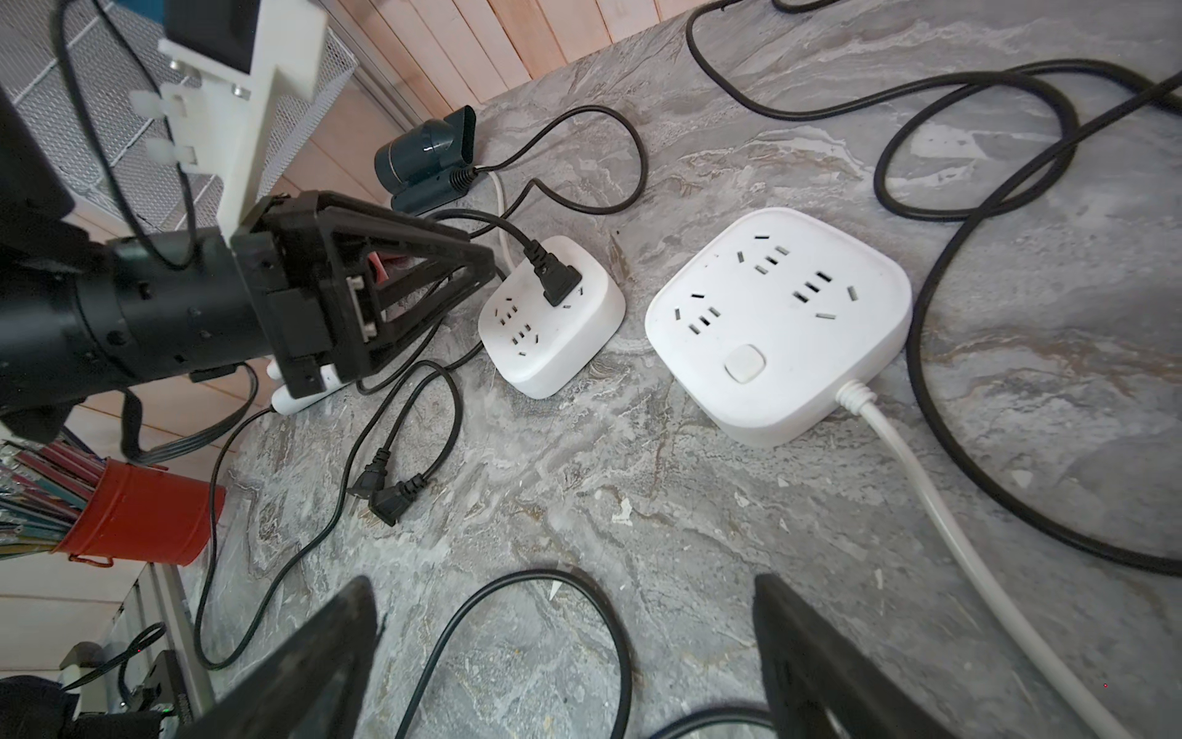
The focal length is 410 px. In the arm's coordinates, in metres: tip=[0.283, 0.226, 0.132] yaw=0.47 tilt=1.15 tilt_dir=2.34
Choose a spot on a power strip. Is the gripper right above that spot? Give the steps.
Power strip: at (543, 340)
Where the gripper would land: (722, 632)
Gap right in the image: about -0.075 m
Gap up in the image: about 0.156 m
Image right, in the arm's axes = (cos(yaw), sin(yaw)) = (cos(0.47), sin(0.47)) = (0.892, 0.453)
Image up, in the arm's axes = (-sin(yaw), cos(yaw)) = (-0.453, 0.892)
Move = gap right * image right + gap up * image up = -0.075 * (0.892, 0.453) + 0.156 * (-0.453, 0.892) = (-0.138, 0.105) m
Goal = tip + move = (0.283, 0.226) + (-0.138, 0.105) = (0.145, 0.331) m
Length of the move = sqrt((-0.138)^2 + 0.105^2) = 0.173 m
Lined up (within 0.02 m)? 0.173 >= 0.02, so no
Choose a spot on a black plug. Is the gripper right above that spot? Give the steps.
Black plug: at (371, 481)
Where the gripper would land: (722, 632)
Gap right in the image: about -0.256 m
Gap up in the image: about 0.104 m
Image right, in the arm's axes = (cos(yaw), sin(yaw)) = (cos(0.47), sin(0.47)) = (0.892, 0.453)
Image up, in the arm's axes = (-sin(yaw), cos(yaw)) = (-0.453, 0.892)
Move = gap right * image right + gap up * image up = -0.256 * (0.892, 0.453) + 0.104 * (-0.453, 0.892) = (-0.275, -0.023) m
Goal = tip + move = (0.283, 0.226) + (-0.275, -0.023) = (0.008, 0.203) m
Length of the move = sqrt((-0.275)^2 + (-0.023)^2) = 0.276 m
Lined up (within 0.02 m)? 0.276 >= 0.02, so no
